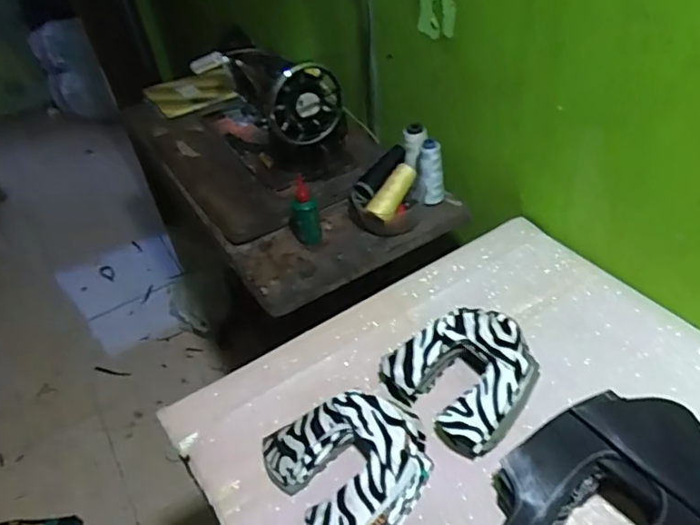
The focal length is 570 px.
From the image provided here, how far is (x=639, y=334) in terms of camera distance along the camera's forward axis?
0.714 meters

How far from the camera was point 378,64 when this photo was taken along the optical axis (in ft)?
3.634

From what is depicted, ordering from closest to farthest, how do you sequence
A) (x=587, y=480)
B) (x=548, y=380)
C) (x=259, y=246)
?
1. (x=587, y=480)
2. (x=548, y=380)
3. (x=259, y=246)

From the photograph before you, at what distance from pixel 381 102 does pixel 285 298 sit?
0.513 meters

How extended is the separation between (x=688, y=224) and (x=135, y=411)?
1.456 metres

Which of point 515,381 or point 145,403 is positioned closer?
point 515,381

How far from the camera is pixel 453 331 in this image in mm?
693

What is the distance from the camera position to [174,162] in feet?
3.776

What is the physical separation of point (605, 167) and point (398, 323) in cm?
34.9

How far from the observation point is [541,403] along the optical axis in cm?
66.3

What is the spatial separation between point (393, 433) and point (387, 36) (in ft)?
2.583

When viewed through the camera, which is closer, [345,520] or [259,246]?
[345,520]

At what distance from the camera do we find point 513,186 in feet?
3.098

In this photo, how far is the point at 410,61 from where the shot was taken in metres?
1.058

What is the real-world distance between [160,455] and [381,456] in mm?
1093

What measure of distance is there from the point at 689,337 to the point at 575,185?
256 mm

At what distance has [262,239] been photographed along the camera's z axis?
37.24 inches

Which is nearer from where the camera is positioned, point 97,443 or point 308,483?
point 308,483

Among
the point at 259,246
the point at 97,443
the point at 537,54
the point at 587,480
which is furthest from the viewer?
the point at 97,443

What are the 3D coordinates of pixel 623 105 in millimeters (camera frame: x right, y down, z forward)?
(328, -188, 669)

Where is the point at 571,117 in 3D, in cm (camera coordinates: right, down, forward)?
(29.9, -19.5, 75.6)

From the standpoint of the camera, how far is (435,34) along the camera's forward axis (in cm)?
93.7

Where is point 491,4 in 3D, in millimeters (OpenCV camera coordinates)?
(192, -350, 764)
